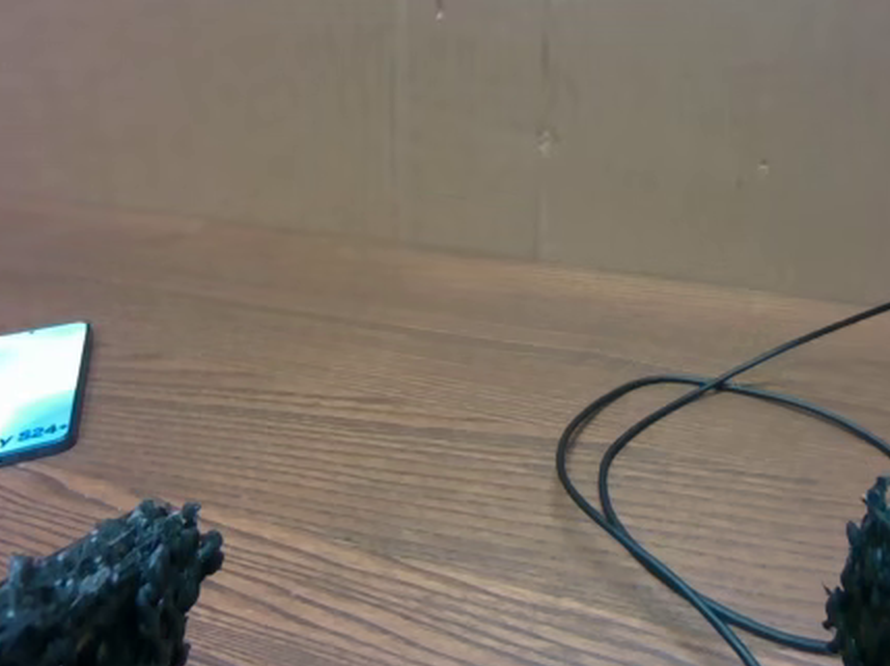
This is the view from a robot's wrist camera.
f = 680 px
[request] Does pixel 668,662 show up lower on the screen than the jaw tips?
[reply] Yes.
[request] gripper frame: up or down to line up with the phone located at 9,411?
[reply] In the gripper frame, pointing straight at the phone located at 9,411 requires the gripper to move down.
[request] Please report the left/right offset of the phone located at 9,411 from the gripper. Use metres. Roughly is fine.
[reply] To be in line with the phone located at 9,411, the fingertips should slide 0.32 metres to the left.
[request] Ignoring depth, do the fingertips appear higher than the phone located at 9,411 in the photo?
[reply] No.
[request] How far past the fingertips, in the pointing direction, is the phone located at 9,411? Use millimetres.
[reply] Along the tool axis, the phone located at 9,411 sits beyond the tool tip by 268 millimetres.
